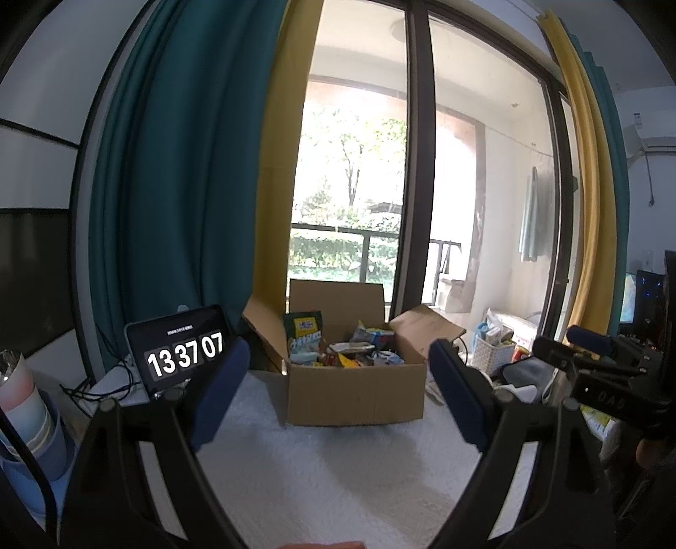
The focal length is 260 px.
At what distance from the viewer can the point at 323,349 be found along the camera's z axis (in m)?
0.646

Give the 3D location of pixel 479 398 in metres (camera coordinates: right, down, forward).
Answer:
(0.050, 0.044, 0.073)

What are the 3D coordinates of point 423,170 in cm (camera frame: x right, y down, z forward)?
(24.4, -28.8, 66.2)

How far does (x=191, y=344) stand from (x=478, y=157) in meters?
2.451

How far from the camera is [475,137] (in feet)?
5.918

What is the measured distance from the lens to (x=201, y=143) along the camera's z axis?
43.9 cm

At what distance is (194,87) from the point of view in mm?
396

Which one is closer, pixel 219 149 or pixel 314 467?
pixel 314 467

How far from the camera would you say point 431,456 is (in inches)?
13.86

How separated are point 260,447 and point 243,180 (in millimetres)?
492

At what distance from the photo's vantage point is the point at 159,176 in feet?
1.379

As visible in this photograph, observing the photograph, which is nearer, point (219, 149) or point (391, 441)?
point (391, 441)

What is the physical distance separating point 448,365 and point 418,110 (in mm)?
771

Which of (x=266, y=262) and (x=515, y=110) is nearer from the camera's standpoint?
(x=266, y=262)

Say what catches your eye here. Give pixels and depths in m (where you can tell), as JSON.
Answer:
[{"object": "tablet clock", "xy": [182, 351], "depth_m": 0.450}, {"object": "cup", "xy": [25, 422]}]

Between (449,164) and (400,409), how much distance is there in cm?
221.1

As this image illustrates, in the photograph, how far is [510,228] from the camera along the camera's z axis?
2011mm

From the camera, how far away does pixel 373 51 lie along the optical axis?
90.3cm
